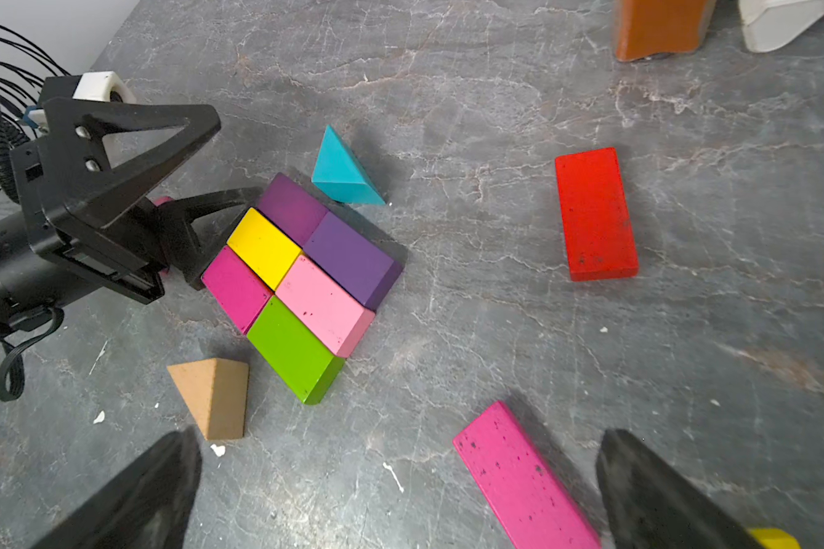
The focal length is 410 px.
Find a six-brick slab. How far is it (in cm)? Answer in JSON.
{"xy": [305, 282], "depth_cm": 25.4}
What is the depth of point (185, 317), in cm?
30.3
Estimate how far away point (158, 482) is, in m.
0.079
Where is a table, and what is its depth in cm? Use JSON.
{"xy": [522, 8], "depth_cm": 28.5}
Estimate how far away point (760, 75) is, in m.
0.209
